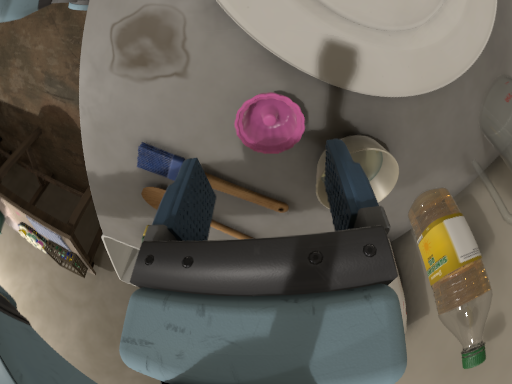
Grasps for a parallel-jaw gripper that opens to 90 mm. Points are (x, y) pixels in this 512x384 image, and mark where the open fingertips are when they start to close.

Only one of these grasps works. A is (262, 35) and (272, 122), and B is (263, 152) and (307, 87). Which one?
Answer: B

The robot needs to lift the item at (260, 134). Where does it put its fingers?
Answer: [[226, 116], [313, 115]]

